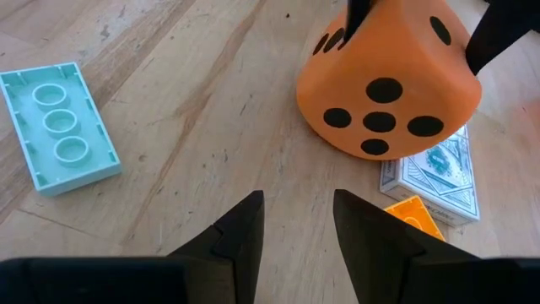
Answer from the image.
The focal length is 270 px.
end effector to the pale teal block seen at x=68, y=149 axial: 0.020 metres.
